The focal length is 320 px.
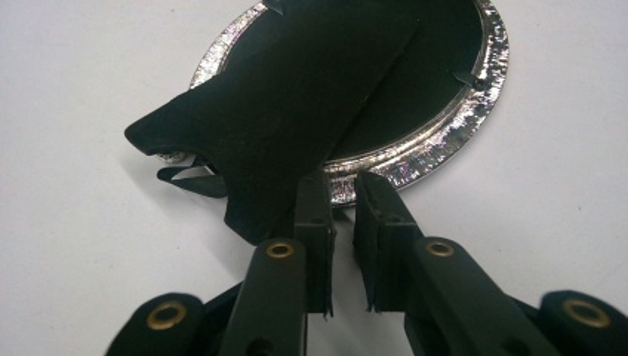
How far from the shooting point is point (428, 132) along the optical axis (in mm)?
109

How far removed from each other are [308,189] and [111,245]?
74mm

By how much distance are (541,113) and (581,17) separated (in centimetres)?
8.3

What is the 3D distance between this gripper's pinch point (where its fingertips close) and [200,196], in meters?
0.051

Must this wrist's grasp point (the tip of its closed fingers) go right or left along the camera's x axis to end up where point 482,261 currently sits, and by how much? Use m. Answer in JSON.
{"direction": "right", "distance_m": 0.047}

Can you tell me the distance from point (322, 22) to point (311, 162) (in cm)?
8.8

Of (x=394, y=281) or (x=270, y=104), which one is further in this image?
(x=270, y=104)

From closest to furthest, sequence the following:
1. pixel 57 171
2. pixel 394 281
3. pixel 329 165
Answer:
pixel 394 281 → pixel 329 165 → pixel 57 171

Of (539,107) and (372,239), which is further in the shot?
(539,107)

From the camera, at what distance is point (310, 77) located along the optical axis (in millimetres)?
130

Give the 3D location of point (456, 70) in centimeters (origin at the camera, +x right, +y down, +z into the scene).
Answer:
(5.7, -4.3, 12.7)

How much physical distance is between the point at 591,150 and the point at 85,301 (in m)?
0.193

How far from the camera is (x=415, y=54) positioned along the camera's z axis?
13.5 centimetres

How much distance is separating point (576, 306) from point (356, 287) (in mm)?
61

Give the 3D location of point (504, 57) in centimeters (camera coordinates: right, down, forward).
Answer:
(8.0, -5.1, 13.5)

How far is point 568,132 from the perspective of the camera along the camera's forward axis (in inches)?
5.28

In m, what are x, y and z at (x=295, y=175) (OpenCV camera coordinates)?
(-0.006, -0.001, 0.101)

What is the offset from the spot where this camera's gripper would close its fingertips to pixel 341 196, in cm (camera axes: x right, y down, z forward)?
(0.0, -0.1, -1.3)

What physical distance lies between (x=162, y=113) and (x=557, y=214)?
0.479ft

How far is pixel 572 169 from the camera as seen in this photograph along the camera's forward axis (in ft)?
0.409

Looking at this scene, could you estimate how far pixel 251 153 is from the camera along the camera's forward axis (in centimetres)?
10.6

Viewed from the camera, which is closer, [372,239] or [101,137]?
[372,239]

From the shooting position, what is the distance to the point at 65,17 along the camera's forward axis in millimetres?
177

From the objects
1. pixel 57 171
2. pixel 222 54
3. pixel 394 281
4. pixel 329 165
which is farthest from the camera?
pixel 222 54

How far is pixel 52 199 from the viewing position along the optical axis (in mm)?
119

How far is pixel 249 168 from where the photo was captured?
0.336 ft

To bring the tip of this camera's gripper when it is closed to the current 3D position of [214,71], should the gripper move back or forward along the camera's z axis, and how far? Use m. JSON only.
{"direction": "forward", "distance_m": 0.029}
